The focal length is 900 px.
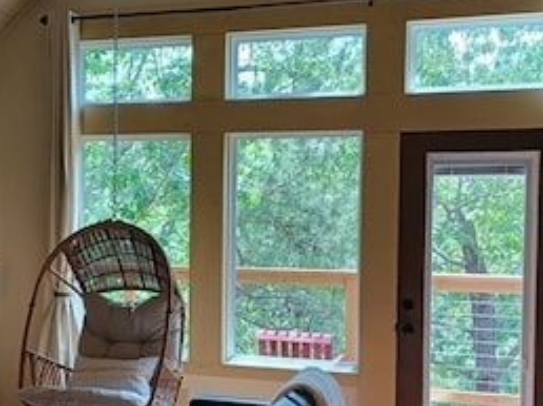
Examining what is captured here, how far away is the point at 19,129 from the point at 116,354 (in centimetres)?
196

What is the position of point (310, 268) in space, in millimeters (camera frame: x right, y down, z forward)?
(233, 405, 5632)

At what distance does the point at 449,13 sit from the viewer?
17.5ft

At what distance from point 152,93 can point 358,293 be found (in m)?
1.85

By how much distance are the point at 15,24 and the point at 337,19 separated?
7.32ft

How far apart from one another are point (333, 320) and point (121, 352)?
137cm

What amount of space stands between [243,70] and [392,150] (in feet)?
3.54

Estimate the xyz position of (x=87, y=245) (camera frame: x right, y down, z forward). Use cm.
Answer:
(-108, 25, 519)

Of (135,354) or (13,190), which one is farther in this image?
(13,190)

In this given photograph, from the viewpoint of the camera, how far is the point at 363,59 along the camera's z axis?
18.1 ft

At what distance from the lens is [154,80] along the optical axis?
589 cm

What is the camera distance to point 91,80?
19.7 ft

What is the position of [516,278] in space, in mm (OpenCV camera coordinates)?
(1377, 435, 5303)

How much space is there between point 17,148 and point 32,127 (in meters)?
0.18

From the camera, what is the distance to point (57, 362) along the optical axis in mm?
5336

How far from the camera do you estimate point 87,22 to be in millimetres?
5938

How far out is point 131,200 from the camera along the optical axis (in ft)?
19.5

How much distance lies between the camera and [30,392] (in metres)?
4.49

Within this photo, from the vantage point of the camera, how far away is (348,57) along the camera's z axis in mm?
5570
